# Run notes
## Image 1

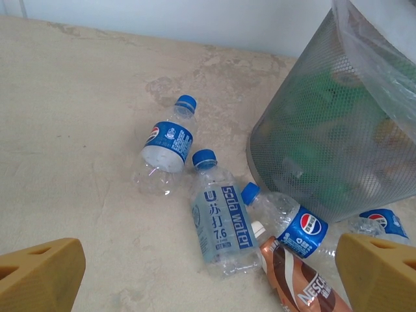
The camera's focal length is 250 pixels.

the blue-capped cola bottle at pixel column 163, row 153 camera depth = 30.8 cm
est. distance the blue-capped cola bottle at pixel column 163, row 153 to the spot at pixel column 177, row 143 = 2.2 cm
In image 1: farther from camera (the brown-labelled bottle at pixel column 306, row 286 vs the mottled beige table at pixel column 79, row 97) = The mottled beige table
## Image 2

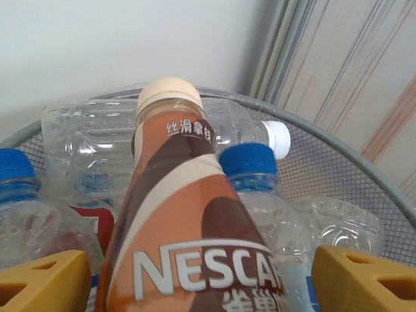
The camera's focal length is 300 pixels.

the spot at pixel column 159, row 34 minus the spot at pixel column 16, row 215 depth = 35.0 cm
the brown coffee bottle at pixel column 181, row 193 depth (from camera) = 8.5 cm
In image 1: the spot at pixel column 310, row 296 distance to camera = 26.6 cm
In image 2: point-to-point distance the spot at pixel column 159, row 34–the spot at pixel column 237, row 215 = 44.6 cm
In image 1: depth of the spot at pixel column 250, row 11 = 52.8 cm
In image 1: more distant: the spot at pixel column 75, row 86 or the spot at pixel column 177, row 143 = The spot at pixel column 75, row 86
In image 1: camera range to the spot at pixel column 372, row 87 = 20.9 cm
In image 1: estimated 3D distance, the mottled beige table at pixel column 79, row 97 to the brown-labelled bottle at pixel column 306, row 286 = 38.8 cm
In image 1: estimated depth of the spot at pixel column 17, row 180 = 28.9 cm
